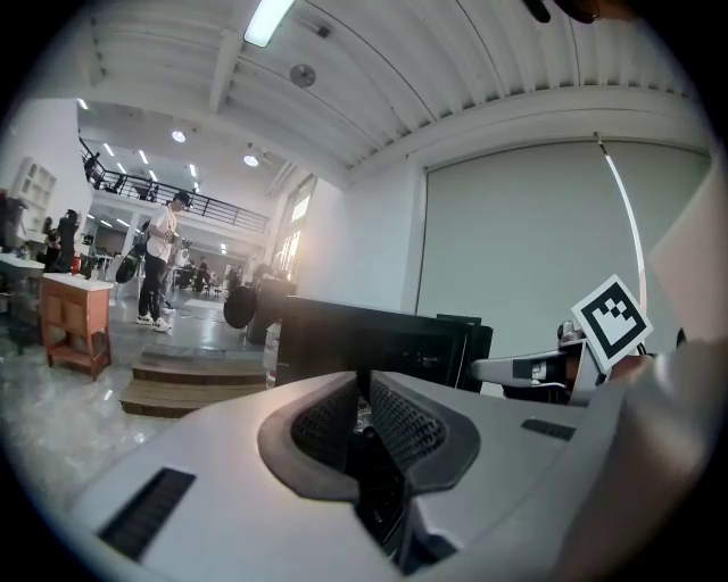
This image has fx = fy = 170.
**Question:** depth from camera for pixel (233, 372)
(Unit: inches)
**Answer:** ~56.9 in

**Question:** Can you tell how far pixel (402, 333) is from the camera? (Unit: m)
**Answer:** ~0.346 m

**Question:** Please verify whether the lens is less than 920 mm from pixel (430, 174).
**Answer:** No

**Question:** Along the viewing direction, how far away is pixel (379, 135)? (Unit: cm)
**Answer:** ~181.6 cm

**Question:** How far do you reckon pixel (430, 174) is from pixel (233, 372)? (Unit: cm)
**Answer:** ~316.5 cm

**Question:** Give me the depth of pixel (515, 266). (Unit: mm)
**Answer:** ~1087 mm

